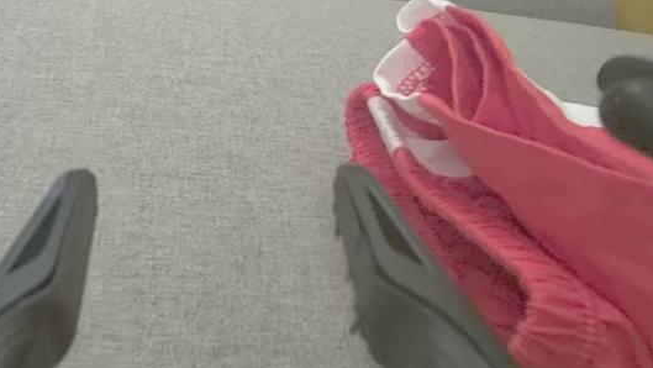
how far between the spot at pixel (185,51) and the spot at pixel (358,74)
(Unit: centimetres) Approximately 8.6cm.
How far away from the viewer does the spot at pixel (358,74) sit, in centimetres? Approximately 30.4cm.
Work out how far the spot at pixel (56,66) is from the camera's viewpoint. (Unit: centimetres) Approximately 25.3cm.
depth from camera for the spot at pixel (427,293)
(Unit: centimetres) Approximately 8.9cm.
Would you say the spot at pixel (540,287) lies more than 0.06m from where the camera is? Yes.
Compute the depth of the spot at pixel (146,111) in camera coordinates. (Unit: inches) Approximately 9.6in.
